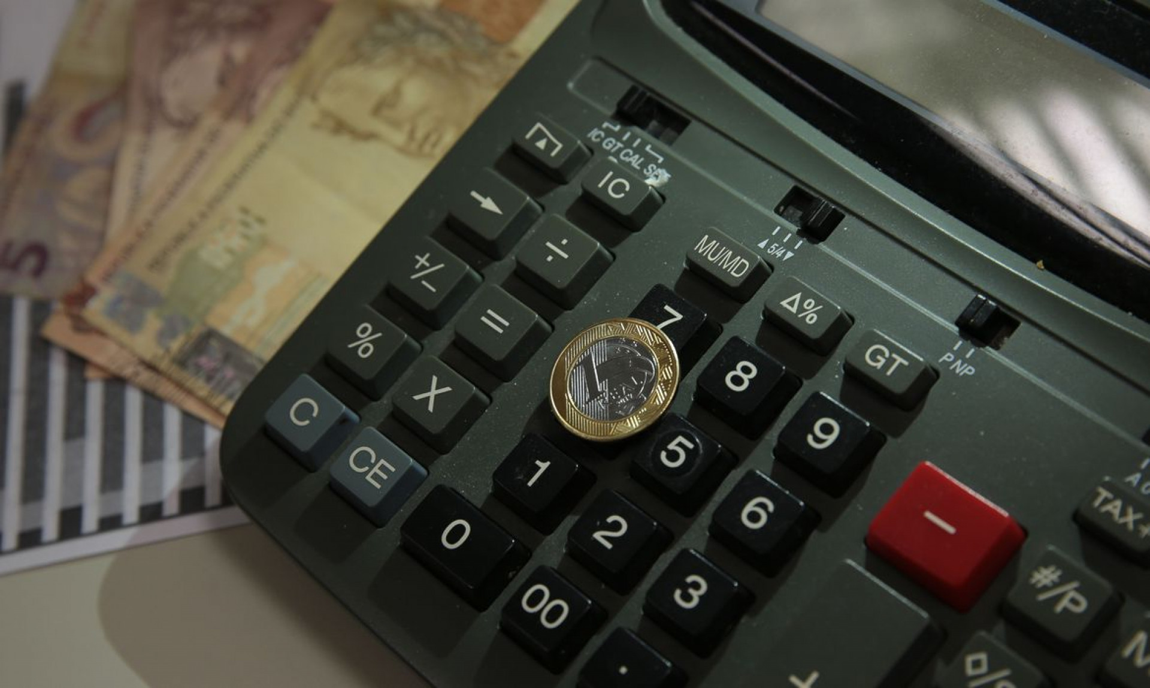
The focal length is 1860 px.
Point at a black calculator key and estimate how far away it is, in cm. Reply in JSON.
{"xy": [462, 546], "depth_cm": 35.8}
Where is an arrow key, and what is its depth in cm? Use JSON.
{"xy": [491, 213], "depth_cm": 38.4}
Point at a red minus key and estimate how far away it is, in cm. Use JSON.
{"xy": [944, 536], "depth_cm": 33.7}
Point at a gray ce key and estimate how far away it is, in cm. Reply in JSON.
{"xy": [375, 475], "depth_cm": 36.7}
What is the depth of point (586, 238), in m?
0.377
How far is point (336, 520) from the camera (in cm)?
37.2
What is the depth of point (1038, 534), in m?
0.337
